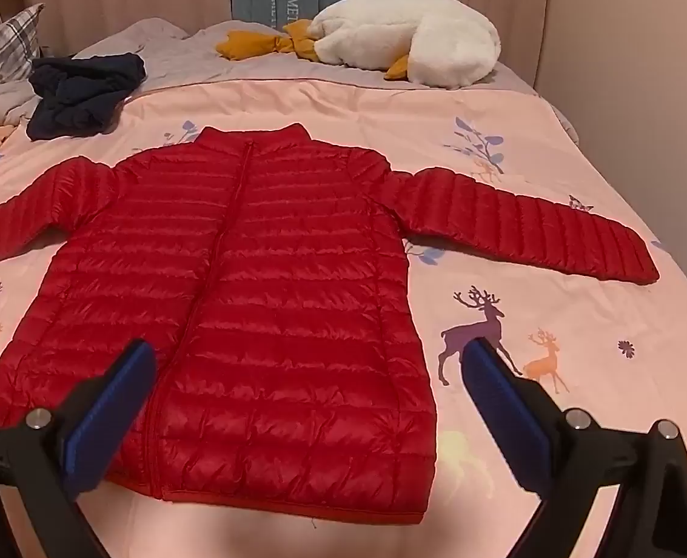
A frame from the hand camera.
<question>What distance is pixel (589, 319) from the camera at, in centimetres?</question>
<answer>35.5</answer>
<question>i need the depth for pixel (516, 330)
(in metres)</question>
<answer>0.346</answer>
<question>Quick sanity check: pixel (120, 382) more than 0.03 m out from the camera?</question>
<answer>yes</answer>
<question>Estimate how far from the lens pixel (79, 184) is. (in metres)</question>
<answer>0.391</answer>
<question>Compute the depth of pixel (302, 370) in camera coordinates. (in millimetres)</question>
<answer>261</answer>
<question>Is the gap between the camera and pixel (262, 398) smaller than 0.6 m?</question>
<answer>yes</answer>
